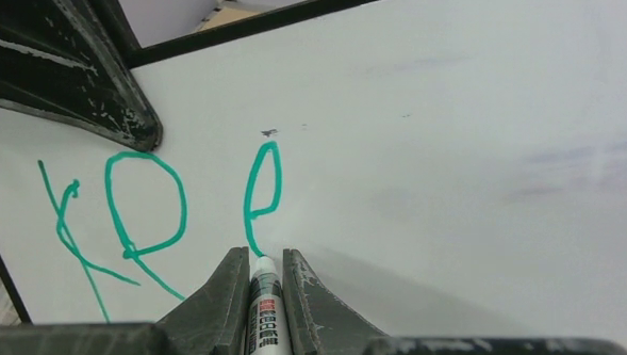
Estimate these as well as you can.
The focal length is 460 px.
Looking through the camera, the spot at pixel column 619, row 334 is about 164 millimetres away.
Looking through the camera, the spot at pixel column 65, row 275 is about 206 millimetres away.
Looking through the camera, the spot at pixel column 516, row 46 is about 145 millimetres away.
Looking through the camera, the spot at pixel column 459, row 1 is about 144 millimetres away.
Looking through the camera, the spot at pixel column 303, row 142 is about 165 millimetres away.
Looking through the camera, the spot at pixel column 233, row 32 is about 158 millimetres away.
